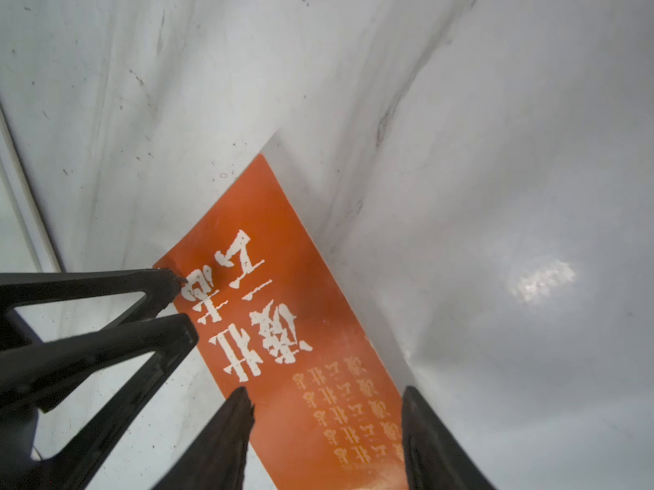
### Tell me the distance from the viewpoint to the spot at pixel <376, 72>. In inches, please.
3.7 inches

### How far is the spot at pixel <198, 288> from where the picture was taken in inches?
5.6 inches

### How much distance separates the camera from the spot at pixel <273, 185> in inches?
4.5 inches

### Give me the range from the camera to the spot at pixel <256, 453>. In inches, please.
5.8 inches

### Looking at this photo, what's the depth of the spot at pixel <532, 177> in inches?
3.3 inches

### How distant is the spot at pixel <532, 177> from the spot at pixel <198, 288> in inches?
5.8 inches

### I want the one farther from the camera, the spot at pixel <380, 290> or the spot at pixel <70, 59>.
the spot at pixel <70, 59>

